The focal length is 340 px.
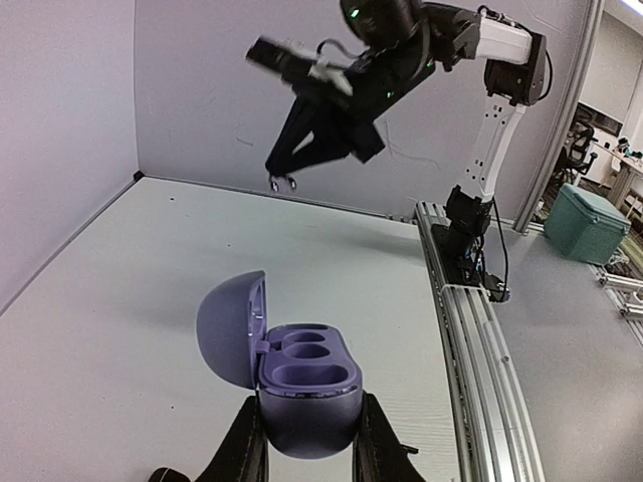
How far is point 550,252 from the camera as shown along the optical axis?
30.16 inches

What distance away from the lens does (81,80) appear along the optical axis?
52.1 cm

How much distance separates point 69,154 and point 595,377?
1.088m

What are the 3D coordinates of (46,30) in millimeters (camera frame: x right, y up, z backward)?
(-449, 346, -378)

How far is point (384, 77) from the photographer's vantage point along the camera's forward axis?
29.8 centimetres

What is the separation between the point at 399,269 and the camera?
64.2cm

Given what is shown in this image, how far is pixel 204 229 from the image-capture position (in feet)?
2.179

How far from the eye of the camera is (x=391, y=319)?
1.731 feet

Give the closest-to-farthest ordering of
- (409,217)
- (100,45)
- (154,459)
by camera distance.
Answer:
(154,459) < (100,45) < (409,217)

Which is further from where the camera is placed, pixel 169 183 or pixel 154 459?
pixel 169 183

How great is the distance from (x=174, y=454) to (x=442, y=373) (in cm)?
37.6

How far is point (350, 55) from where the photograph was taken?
656mm

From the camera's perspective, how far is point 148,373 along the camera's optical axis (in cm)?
38.4

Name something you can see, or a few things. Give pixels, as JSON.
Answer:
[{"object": "purple charging case", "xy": [306, 386]}]

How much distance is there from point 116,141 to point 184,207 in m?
0.249

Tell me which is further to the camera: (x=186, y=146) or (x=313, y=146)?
(x=186, y=146)

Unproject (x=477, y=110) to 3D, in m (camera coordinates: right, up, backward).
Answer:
(0.382, 0.289, -0.690)

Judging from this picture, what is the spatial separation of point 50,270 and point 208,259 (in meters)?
0.307
